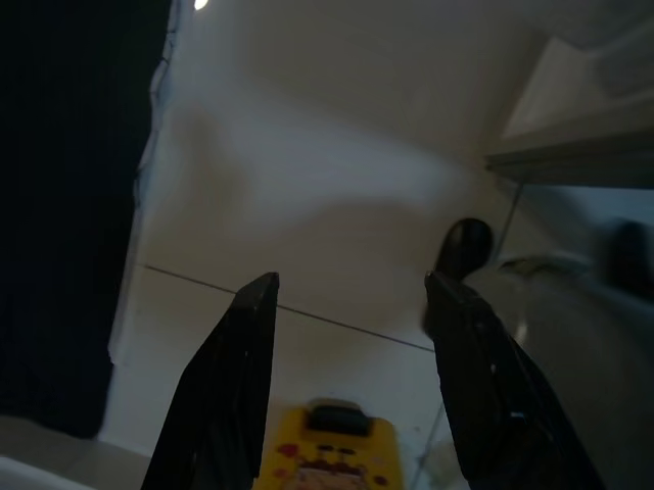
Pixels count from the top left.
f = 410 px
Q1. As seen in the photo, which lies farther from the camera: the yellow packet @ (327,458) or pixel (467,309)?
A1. the yellow packet @ (327,458)

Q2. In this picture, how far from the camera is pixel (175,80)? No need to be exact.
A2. roughly 537mm

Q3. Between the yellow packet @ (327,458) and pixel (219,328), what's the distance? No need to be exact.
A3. roughly 547mm

